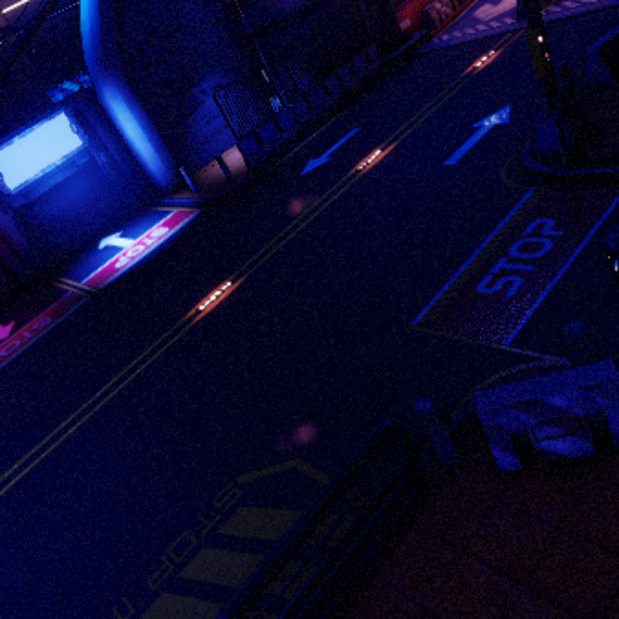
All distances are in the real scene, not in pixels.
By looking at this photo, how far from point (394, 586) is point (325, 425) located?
302 centimetres

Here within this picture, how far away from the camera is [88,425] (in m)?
12.1

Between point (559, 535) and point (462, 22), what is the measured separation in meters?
23.9

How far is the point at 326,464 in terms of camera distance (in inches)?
326

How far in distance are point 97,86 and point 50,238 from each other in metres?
6.15

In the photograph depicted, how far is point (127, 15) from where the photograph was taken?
21.1 meters

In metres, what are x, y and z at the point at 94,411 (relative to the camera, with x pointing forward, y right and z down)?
(12.43, -4.60, 2.16)

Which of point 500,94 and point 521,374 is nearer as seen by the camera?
point 521,374

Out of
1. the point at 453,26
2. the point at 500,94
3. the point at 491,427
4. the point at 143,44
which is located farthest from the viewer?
the point at 453,26

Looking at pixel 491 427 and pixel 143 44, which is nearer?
pixel 491 427

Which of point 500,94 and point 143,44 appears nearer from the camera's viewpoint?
point 500,94

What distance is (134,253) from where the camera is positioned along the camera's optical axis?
64.7ft

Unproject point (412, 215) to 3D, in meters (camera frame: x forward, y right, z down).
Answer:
(13.04, 2.28, -2.10)

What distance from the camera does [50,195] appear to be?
2271 centimetres

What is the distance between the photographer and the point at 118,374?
43.6ft

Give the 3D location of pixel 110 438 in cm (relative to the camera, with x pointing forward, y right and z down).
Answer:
(1130, -386, 249)

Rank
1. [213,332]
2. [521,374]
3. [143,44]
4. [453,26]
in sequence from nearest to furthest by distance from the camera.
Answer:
[521,374]
[213,332]
[143,44]
[453,26]

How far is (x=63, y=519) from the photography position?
997 centimetres

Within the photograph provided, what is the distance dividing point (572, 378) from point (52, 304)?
17351 millimetres

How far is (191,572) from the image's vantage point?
7834 mm

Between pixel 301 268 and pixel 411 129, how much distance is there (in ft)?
22.1

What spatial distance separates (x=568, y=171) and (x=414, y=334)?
4.66 metres

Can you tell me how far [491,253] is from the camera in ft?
34.6
